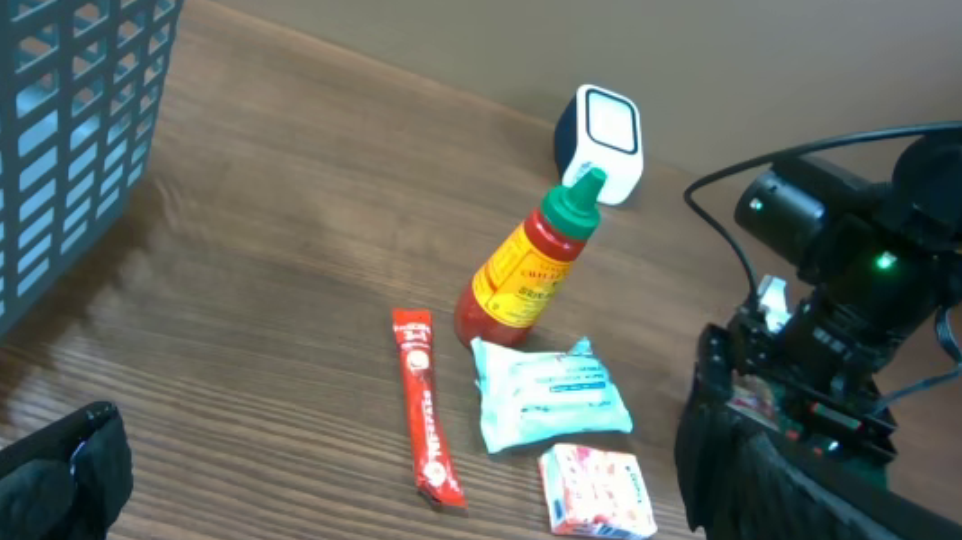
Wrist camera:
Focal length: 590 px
Question: If the hand keeps moving straight where it points, how far until the fingertips are level with the orange-and-white packet seen at column 593, row 477, in inches? Digits only.
Answer: 9

Question: How far in front of the tool tip does the red sauce bottle seen at column 516, row 281 sit along the gripper's axis, ignoring sideways offset, in inches? Digits only.
Answer: 12

Question: How far vertically does the orange-and-white packet seen at column 593, row 477 sit from the gripper's forward line, in the gripper's own frame, in inches? Digits only. Positive means down.
Answer: 10

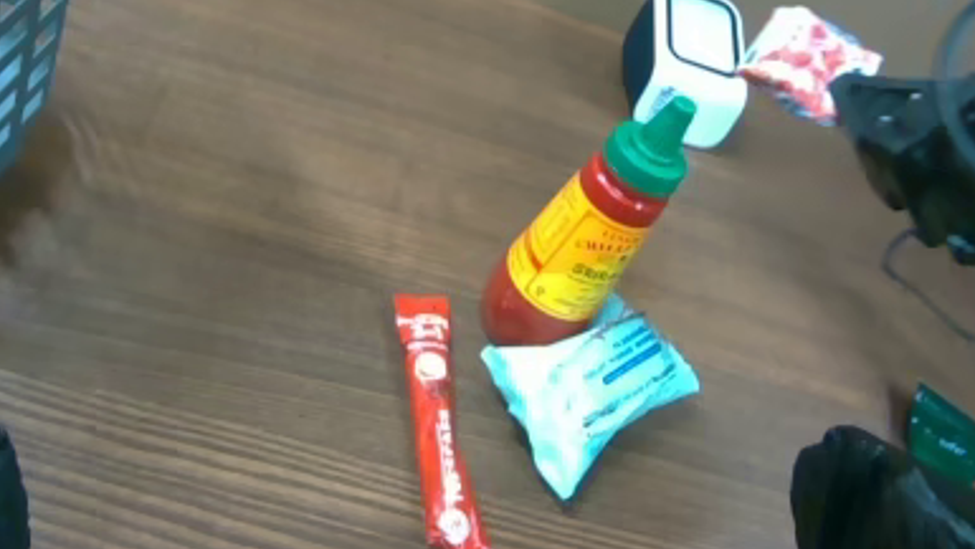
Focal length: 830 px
Question: If the hand keeps moving straight where it points, how far until the fingertips are level with the red sauce bottle seen at column 563, row 264, in inches? Digits only.
Answer: 12

